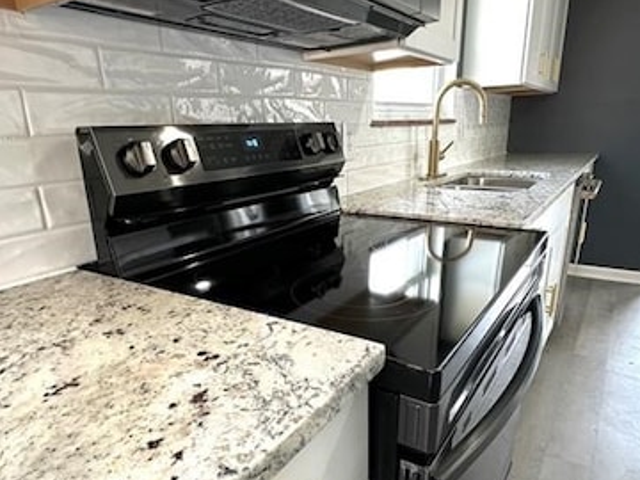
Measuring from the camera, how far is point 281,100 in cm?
128

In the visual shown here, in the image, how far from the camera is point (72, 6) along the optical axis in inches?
31.0

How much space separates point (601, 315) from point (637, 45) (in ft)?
6.11

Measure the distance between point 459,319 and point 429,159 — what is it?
5.02 feet

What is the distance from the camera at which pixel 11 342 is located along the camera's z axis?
0.56 metres

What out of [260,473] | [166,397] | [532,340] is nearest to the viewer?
[260,473]

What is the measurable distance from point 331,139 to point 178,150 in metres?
0.54

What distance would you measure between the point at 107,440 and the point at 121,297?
0.37 meters

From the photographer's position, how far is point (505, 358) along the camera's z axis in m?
0.82

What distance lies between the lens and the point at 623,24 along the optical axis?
331cm

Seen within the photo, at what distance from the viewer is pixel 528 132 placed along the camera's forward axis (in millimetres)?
3730

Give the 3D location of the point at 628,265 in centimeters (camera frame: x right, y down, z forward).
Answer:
(228, 21, 348)

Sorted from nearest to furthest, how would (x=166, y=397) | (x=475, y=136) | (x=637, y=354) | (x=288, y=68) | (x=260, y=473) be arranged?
(x=260, y=473) < (x=166, y=397) < (x=288, y=68) < (x=637, y=354) < (x=475, y=136)

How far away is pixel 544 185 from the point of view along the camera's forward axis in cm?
187

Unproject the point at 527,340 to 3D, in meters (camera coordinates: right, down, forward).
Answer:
(0.44, 0.22, 0.98)

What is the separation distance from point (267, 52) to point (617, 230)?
3294 millimetres

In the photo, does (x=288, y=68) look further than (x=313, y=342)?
Yes

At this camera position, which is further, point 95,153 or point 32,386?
point 95,153

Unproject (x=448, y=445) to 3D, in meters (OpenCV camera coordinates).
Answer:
(0.17, 0.28, 0.61)

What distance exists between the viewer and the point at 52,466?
0.34 meters

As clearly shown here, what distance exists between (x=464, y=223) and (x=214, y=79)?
74 cm

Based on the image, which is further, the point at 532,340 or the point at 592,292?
the point at 592,292

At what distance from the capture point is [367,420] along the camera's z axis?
0.58m
